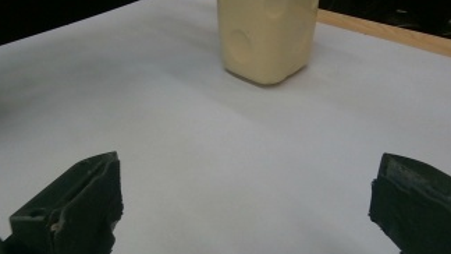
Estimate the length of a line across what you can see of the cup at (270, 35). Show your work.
Real size ≈ 9.8 cm
Edges: (219, 35), (313, 35)
Apparent size = 313 - 219 = 94 px
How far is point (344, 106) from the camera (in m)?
0.29
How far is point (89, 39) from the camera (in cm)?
45.3
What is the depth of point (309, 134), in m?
0.26
